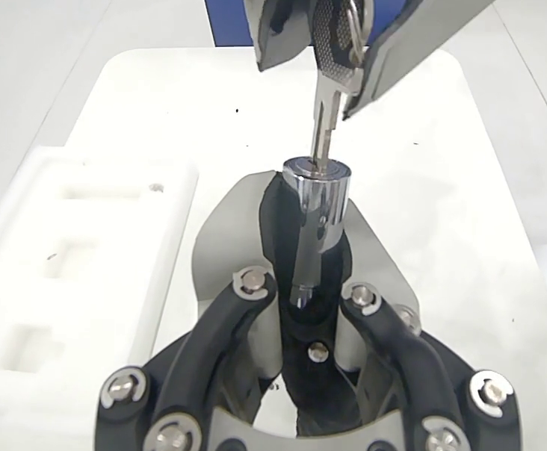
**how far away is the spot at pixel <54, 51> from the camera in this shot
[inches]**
It's roughly 66.7 in from the lens.

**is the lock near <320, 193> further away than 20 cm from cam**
no

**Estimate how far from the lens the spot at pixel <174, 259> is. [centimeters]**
41.2 cm from the camera.

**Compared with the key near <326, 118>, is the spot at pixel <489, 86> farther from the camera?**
yes

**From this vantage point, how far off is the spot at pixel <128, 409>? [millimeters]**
Close to 71 mm.

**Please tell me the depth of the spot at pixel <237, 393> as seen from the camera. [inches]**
Roughly 3.3 in.

